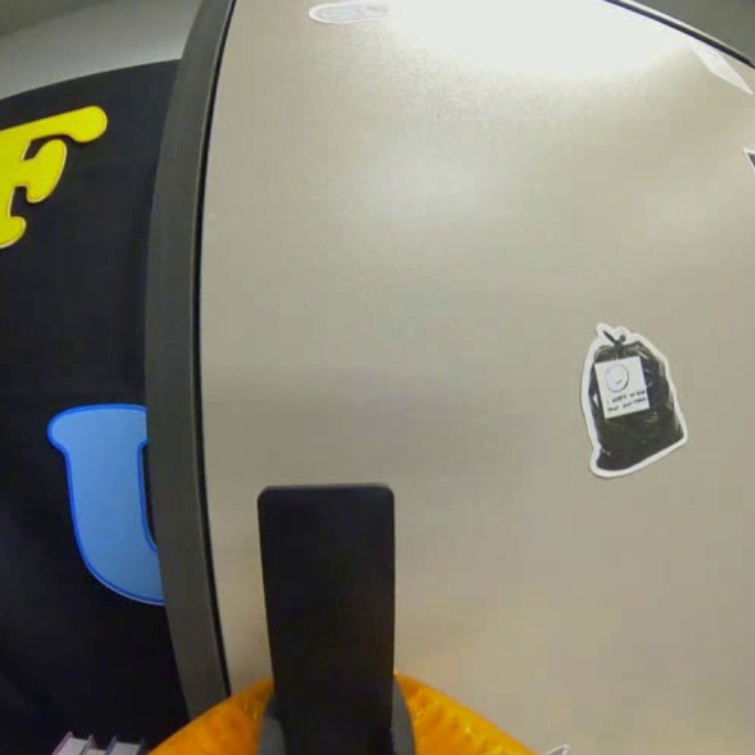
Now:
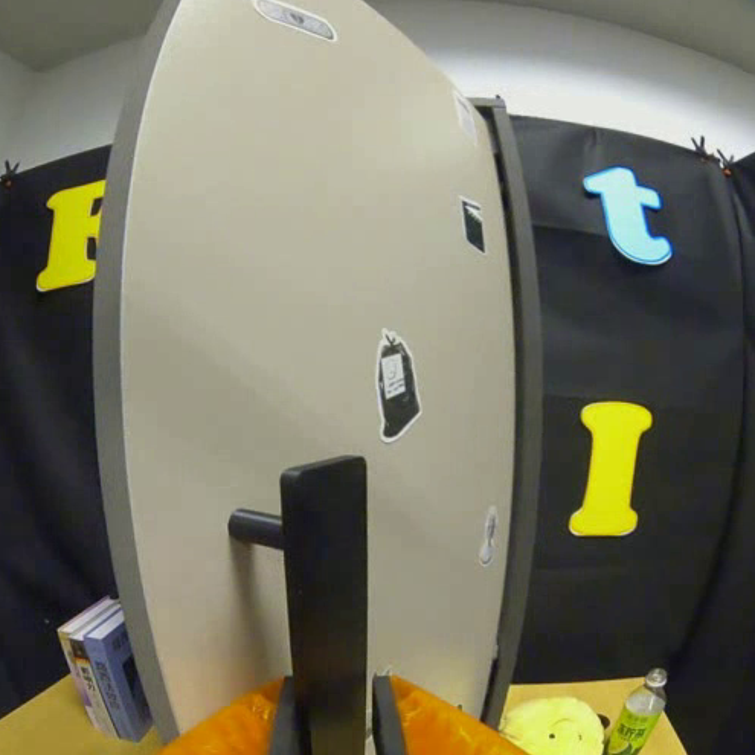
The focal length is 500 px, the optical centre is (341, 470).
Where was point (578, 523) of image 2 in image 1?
hidden
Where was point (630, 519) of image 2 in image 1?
hidden
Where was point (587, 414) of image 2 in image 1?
hidden
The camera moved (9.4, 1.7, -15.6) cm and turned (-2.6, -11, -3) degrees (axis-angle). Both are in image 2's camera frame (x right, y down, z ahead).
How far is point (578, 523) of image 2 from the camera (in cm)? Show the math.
Match in image 1: hidden, so can't triangulate
Depth ≈ 41.1 cm
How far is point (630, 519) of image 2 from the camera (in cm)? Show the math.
Match in image 1: hidden, so can't triangulate
Depth ≈ 40.5 cm
